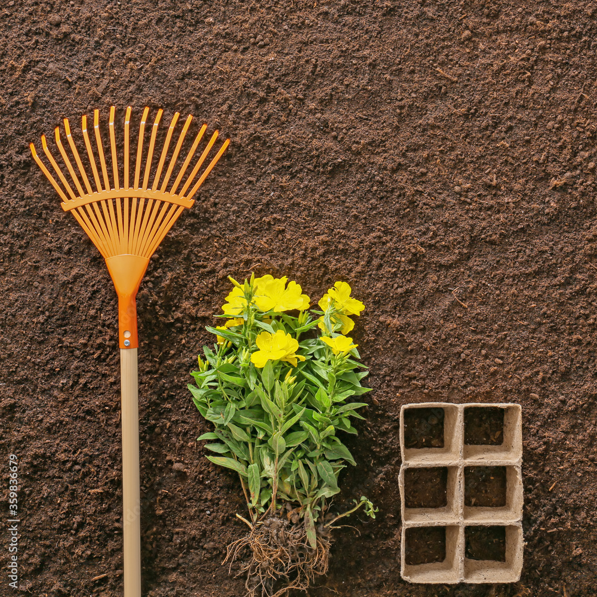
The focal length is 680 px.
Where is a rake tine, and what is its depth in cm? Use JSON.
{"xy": [116, 178], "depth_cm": 62.4}
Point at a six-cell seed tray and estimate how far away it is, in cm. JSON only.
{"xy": [461, 492], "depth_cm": 61.5}
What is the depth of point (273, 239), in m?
0.650
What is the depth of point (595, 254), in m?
0.655
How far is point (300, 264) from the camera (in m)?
0.649
